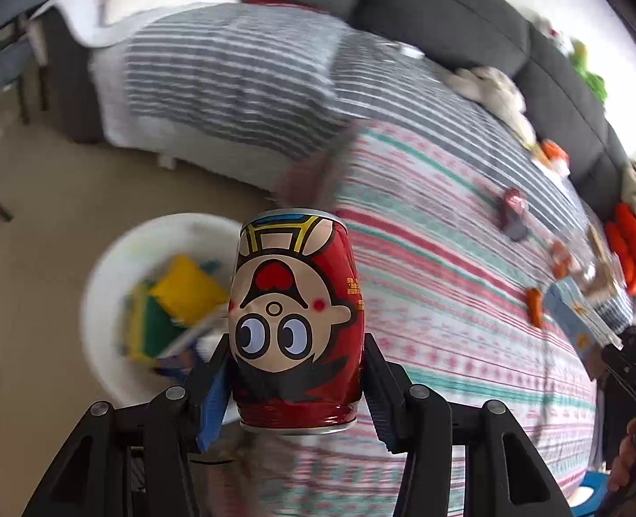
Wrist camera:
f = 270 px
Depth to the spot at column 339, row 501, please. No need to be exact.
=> 6 in
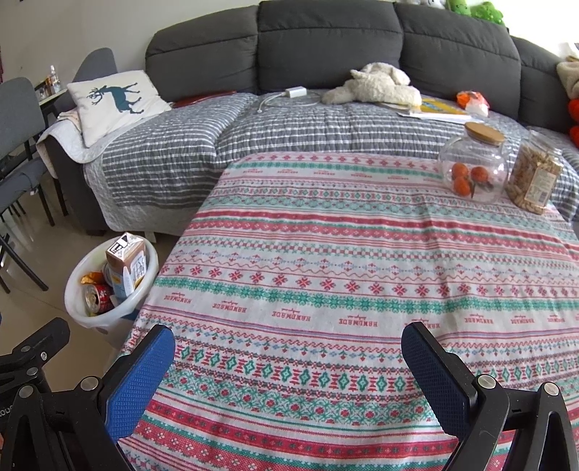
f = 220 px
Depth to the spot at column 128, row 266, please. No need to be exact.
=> 10 in
